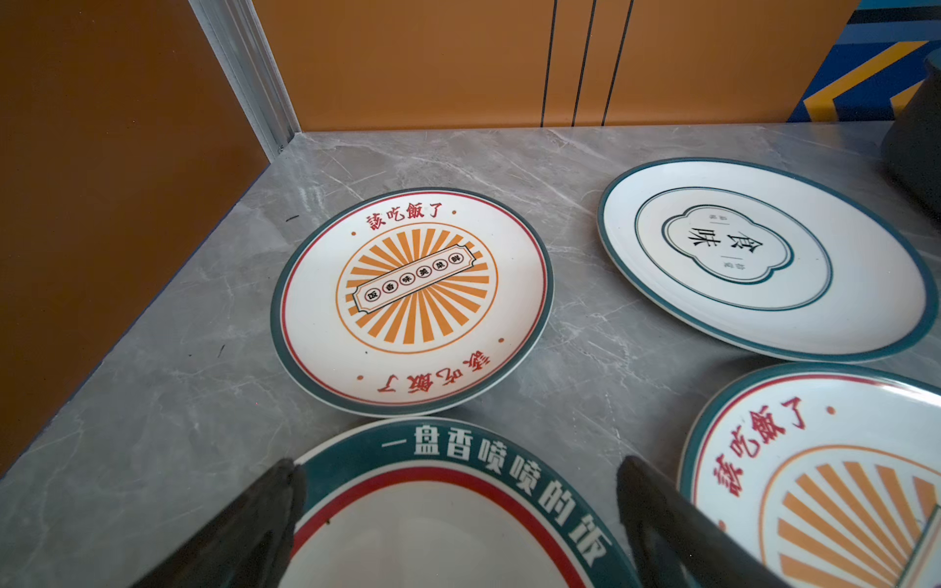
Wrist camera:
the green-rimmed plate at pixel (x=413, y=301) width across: 17 centimeters
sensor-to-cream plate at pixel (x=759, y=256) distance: 22 centimeters
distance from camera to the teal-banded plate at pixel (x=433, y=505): 15 centimeters
